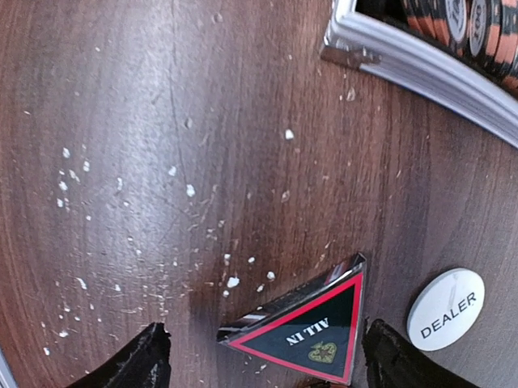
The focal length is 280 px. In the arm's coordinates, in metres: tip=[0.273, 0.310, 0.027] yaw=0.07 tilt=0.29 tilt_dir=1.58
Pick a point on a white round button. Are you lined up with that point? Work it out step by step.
White round button: pixel (447, 309)
Spot straight below the gripper: (267, 329)
Error right in the image ≈ 0.089 m
Error up in the image ≈ -0.006 m, after correcting for the viewing angle (in raw pixels, the point is above the landing spot)
Image right, in the arm's axes = (cos(yaw), sin(yaw)) = (cos(0.07), sin(0.07)) = (0.998, 0.070)
Image up, in the arm's axes = (-sin(yaw), cos(yaw)) = (-0.070, 0.998)
Move = error right × image right + error up × image up = 0.089 × (0.998, 0.070) + (-0.006) × (-0.070, 0.998) = (0.089, 0.000) m
Goal = tip + move = (0.273, 0.310) + (0.089, 0.000) = (0.362, 0.310) m
Length of the move = √(0.089² + 0.000²) = 0.089 m
Lined up (within 0.02 m)? 0.089 ≥ 0.02, so no
